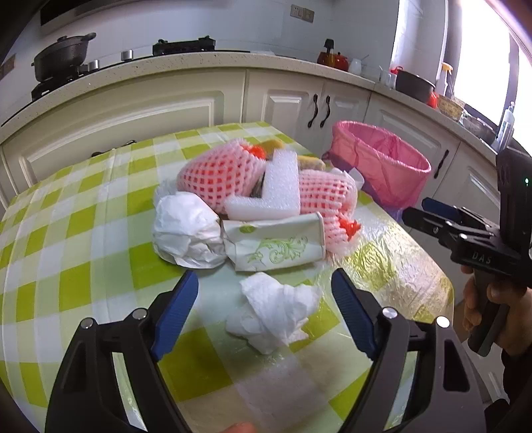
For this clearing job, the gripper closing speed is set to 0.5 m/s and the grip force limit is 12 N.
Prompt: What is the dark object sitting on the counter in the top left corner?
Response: It is a black cooking pot with a lid.

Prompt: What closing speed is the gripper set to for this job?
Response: The gripper closing speed is set to 0.5 m/s.

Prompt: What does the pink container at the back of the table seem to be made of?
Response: Probably plastic.

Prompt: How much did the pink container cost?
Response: Can't tell from the photo.

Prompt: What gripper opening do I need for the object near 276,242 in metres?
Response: 0.046

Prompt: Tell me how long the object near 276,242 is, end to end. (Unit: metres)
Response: 0.092

